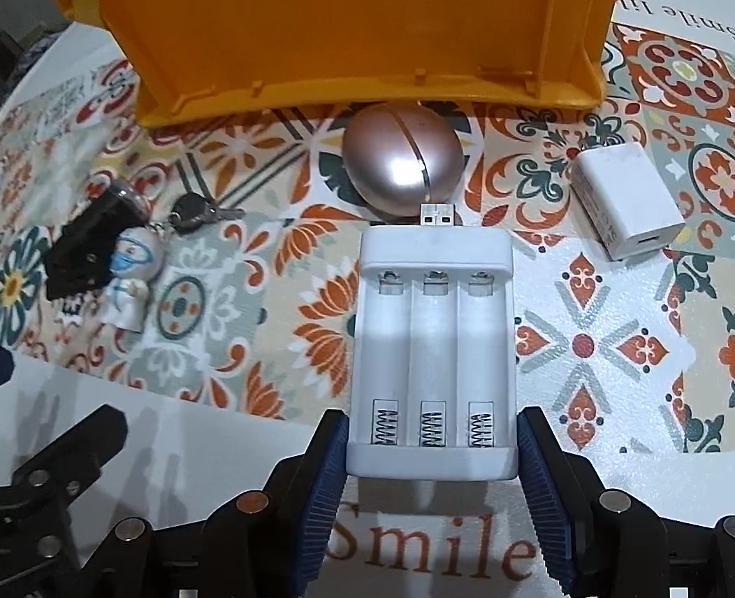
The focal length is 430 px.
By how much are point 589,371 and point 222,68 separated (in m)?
0.246

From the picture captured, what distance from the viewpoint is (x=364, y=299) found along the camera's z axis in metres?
0.132

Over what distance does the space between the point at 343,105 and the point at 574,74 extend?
128 millimetres

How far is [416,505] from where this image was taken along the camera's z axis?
0.146m

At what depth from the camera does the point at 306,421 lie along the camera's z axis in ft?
0.545

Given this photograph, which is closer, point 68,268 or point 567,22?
point 567,22

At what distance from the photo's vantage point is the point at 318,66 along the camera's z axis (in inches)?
8.29

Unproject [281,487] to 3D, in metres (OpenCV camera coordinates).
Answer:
(-0.020, 0.040, 0.086)

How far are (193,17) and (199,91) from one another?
0.063m

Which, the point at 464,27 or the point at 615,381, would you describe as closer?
the point at 615,381

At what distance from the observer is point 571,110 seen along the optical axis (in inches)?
7.97

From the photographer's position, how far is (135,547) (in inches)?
2.52

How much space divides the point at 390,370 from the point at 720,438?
0.465ft

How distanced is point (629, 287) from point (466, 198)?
84mm

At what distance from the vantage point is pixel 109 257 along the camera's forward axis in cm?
21.2

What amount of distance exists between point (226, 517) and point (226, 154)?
8.27 inches

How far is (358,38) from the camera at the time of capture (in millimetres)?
188

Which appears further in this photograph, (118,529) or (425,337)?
(425,337)

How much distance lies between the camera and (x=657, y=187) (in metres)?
0.150

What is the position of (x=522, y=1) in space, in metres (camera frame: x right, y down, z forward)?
(0.062, -0.132, 0.148)

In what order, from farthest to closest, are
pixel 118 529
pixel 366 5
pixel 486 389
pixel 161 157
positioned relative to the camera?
pixel 161 157, pixel 366 5, pixel 486 389, pixel 118 529

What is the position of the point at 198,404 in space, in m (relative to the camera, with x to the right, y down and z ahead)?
(-0.076, 0.046, 0.178)

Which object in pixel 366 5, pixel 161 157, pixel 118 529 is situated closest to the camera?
pixel 118 529
